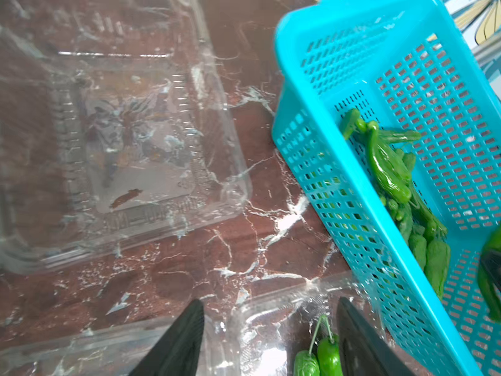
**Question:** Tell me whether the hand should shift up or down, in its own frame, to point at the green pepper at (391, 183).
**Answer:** down

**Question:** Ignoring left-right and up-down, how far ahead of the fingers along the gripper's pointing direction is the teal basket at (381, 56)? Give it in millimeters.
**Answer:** roughly 274 mm

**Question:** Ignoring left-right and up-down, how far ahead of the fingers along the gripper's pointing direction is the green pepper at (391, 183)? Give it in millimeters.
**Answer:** roughly 162 mm

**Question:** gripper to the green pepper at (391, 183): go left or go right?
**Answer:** right

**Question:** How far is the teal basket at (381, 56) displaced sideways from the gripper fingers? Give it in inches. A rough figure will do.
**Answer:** right by 6 in

